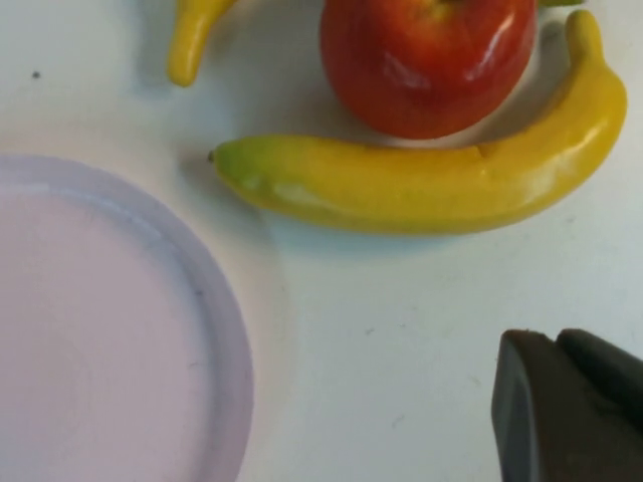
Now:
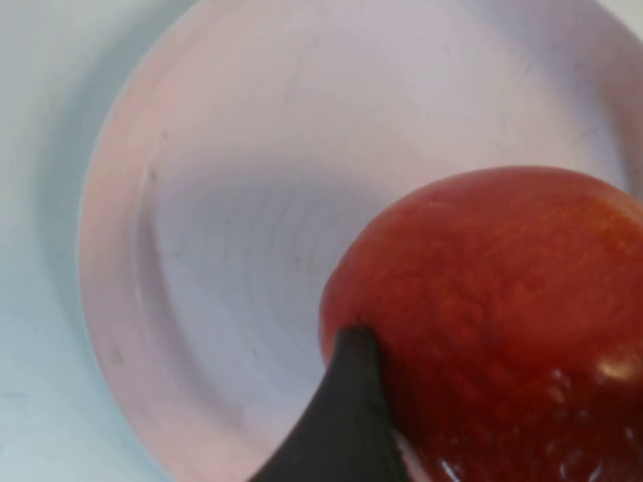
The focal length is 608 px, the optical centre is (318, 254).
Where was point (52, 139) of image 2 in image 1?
out of view
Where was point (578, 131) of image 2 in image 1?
[123, 241]
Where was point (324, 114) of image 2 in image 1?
out of view
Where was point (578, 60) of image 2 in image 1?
[100, 198]
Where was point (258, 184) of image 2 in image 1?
out of view
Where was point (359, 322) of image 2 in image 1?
moved
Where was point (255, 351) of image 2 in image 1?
out of view
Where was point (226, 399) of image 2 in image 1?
out of view
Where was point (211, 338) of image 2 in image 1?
out of view
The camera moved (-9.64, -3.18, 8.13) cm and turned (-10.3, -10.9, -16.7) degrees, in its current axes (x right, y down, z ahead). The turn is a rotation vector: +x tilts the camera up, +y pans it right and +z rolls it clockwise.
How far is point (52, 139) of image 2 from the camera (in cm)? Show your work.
Same point in image 1: out of view, so can't triangulate
Depth by eye: about 20.4 cm
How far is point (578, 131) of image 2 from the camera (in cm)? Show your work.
Same point in image 1: (123, 241)
Lens distortion: small
Corrected for the turn = (123, 241) rotated by (10.3, 10.9, 16.7) degrees = (267, 95)
Shift in x = 267 - 578 = -311 px
Pixels from centre = 267 - 318 = -51 px
Depth = (focal length * move right - pixels from centre * move ahead) / shift = (608 * (-9.64) - (-51) * 8.13) / (-311) = (-5861.12 - (-414.63)) / (-311) = -5446.49 / (-311) = 17.5 cm
